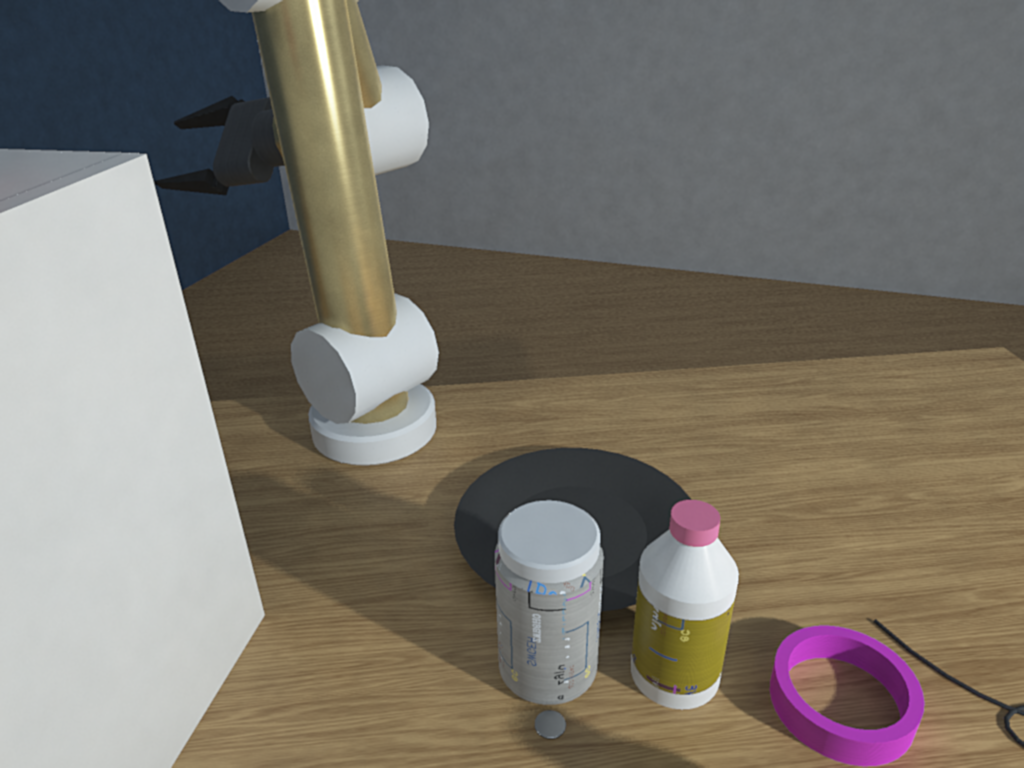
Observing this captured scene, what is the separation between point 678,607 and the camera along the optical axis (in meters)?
0.475

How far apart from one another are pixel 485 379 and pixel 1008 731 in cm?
232.0

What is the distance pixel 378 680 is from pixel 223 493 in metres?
0.174

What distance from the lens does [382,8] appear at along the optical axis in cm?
350.1

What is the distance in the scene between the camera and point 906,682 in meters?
0.508

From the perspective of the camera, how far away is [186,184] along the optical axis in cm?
83.6

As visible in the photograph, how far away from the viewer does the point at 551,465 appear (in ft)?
2.444

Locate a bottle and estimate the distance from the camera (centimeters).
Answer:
(683, 609), 47.4 centimeters

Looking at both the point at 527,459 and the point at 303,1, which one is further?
the point at 527,459

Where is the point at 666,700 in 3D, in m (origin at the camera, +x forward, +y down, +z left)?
(0.520, 0.217, -0.106)

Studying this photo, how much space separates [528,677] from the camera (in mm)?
510

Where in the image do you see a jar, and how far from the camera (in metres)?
(548, 601), 0.470 metres

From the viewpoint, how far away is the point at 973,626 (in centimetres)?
57.9

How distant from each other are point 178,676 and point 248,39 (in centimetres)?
388.1

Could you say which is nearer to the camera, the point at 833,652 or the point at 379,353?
the point at 833,652

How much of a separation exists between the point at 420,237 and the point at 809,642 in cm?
367.7

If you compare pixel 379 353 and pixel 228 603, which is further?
pixel 379 353

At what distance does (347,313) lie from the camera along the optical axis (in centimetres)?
71.6

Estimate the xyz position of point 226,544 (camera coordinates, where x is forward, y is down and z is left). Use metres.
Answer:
(0.536, 0.113, 0.202)
